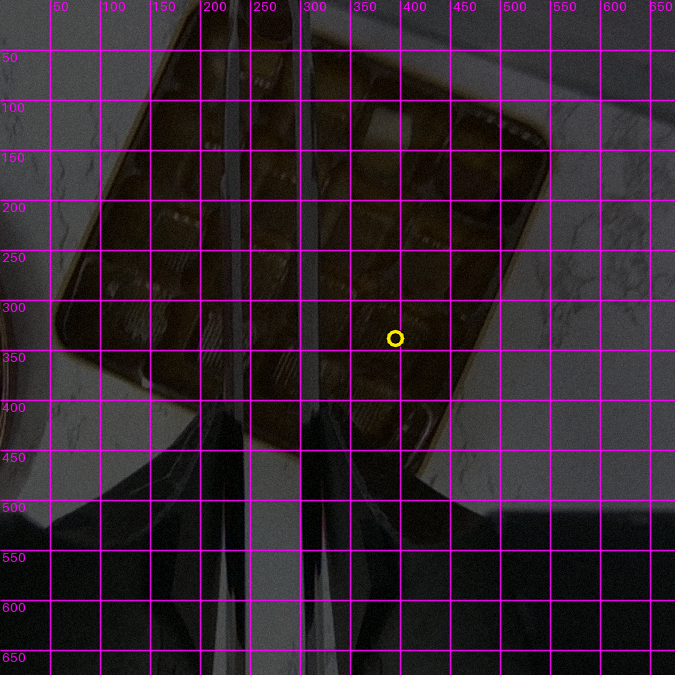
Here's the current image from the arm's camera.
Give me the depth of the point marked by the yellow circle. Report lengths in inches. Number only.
11.4
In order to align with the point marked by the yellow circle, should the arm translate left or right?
right
